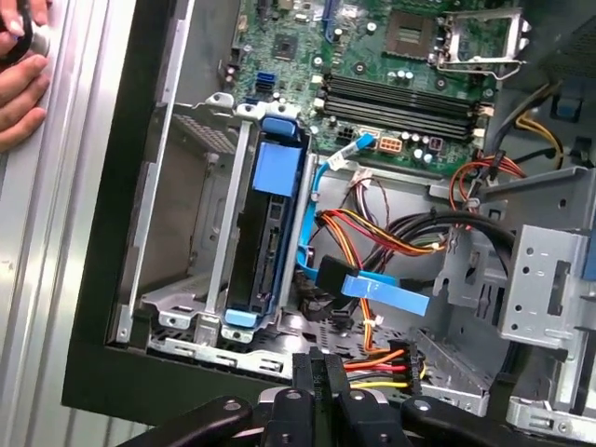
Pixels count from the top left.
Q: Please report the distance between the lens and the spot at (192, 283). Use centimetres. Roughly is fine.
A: 28cm
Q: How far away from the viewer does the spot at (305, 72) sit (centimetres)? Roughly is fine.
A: 34cm
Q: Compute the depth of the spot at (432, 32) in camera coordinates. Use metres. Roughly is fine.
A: 0.33m
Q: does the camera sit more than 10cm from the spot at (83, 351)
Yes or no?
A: Yes
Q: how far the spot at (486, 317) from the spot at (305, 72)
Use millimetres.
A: 280mm
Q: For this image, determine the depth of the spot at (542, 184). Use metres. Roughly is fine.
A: 0.23m
